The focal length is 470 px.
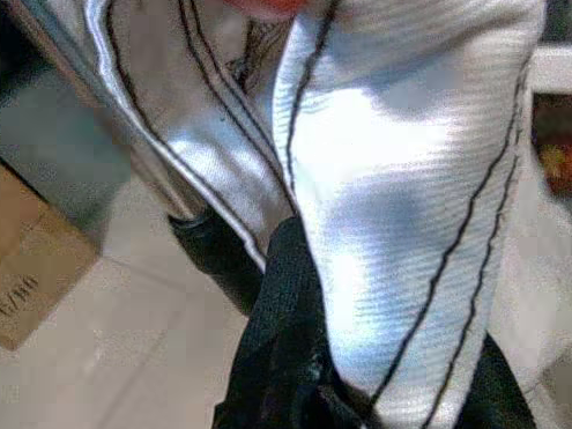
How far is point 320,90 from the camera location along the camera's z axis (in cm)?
6.2

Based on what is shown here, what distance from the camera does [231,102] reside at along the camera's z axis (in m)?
0.12

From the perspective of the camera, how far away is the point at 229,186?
12.4cm

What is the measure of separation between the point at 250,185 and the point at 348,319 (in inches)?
2.83

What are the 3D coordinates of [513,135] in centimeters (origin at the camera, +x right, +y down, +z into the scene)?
(3.0, -1.1, 6.0)

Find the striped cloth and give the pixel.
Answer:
(407, 187)

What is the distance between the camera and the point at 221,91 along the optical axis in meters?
0.12

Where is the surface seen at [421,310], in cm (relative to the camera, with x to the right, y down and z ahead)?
(1.7, 1.2, 5.7)

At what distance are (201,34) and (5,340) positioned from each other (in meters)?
1.31

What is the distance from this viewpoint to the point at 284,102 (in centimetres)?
6.4

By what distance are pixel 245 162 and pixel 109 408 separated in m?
1.04

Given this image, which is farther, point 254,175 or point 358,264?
point 254,175

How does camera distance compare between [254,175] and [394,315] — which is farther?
[254,175]

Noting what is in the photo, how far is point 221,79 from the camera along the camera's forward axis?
0.380 feet

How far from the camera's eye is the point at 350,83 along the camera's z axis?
0.06 meters

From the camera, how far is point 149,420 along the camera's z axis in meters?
0.96
